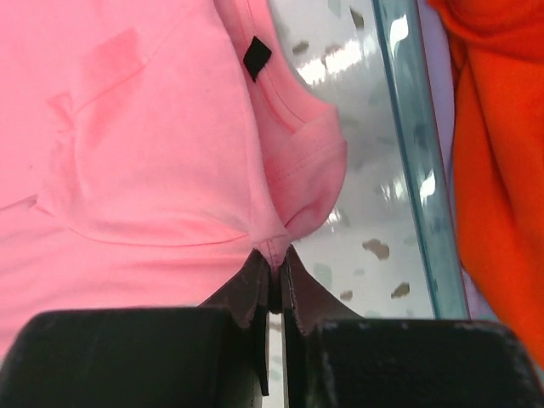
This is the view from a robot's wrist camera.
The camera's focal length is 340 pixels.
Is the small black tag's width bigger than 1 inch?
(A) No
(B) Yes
A
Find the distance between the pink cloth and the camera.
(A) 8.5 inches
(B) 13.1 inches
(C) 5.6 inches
A
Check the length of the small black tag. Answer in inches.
0.7 inches
